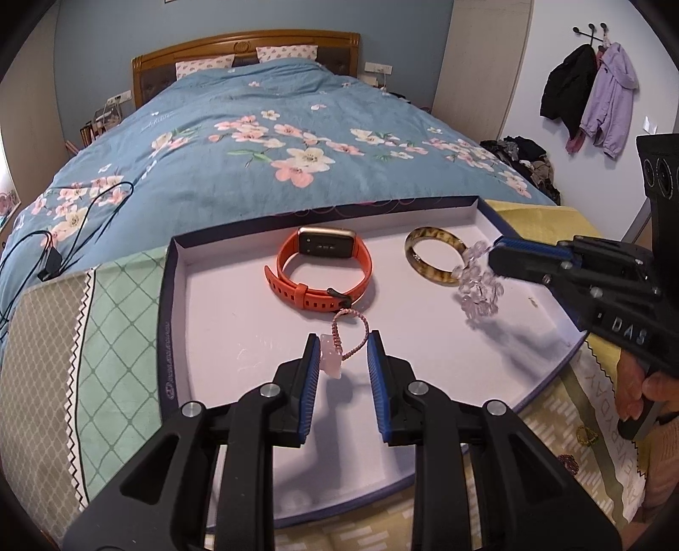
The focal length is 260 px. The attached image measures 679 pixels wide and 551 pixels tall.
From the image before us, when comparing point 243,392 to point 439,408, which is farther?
point 243,392

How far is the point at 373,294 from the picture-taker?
185mm

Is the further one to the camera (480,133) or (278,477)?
(480,133)

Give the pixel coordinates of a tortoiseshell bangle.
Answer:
(437, 261)

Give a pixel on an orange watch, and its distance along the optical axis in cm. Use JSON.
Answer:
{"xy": [325, 271], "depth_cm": 19.4}

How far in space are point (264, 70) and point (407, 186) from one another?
5.043 ft

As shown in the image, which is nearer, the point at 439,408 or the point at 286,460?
the point at 439,408

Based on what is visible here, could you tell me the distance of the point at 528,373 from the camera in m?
0.148

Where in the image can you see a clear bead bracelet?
(478, 290)

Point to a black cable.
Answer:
(51, 259)

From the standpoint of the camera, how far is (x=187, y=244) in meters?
0.170

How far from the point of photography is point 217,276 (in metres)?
0.180

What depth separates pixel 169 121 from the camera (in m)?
0.592

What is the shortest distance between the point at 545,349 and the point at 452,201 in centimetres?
16.9

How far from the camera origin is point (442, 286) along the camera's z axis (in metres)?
0.197

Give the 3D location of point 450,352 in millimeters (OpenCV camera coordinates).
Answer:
(72, 53, 159)

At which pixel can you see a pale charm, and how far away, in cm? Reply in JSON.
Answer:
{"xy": [333, 358], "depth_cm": 12.2}

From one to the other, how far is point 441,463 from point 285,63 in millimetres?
1921

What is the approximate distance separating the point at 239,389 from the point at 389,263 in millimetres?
144

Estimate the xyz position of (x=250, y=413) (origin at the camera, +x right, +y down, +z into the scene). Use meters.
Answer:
(-0.027, 0.042, 0.067)

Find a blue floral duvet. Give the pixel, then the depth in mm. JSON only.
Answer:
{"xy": [276, 140], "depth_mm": 493}

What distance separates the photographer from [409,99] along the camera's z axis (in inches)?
80.16

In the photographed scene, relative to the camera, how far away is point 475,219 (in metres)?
0.262
